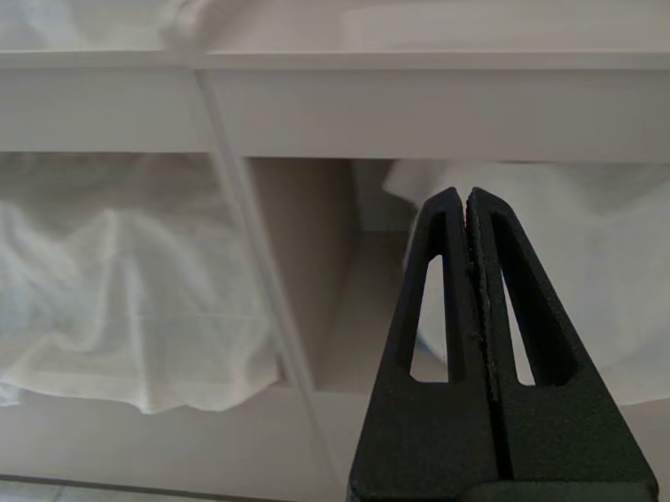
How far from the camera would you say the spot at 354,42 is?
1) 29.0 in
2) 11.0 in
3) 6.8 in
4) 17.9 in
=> 4)
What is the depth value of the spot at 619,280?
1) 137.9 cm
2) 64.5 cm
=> 2)
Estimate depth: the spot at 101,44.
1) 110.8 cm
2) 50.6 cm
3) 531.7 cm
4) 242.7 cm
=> 2)
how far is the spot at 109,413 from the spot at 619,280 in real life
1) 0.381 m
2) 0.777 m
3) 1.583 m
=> 2)
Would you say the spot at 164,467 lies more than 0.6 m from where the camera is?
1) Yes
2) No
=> 1)
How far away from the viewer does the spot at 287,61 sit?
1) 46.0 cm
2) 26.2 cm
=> 1)
